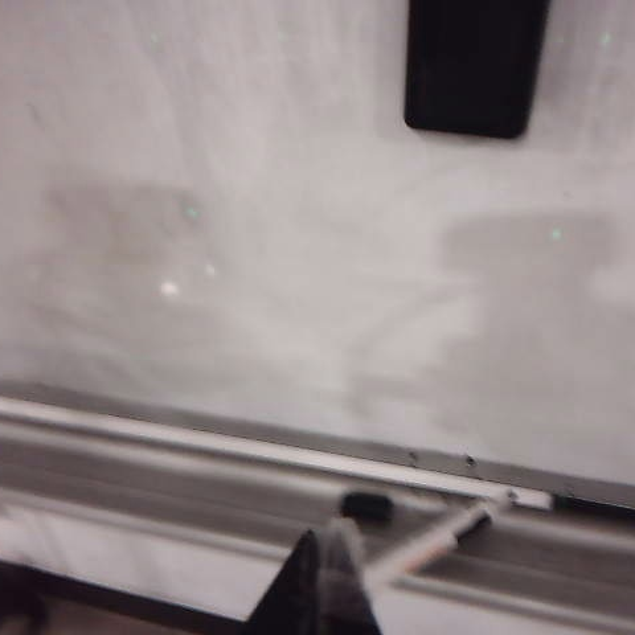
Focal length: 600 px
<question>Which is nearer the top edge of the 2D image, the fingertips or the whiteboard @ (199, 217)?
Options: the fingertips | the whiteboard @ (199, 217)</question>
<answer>the whiteboard @ (199, 217)</answer>
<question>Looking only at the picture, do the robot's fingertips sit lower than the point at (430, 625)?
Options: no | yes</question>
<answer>no</answer>
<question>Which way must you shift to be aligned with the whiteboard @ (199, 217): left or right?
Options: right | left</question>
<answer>left</answer>
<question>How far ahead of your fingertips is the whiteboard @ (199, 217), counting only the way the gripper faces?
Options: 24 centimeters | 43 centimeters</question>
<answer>24 centimeters</answer>
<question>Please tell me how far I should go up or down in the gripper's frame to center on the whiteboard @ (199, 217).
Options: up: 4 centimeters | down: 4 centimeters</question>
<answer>down: 4 centimeters</answer>
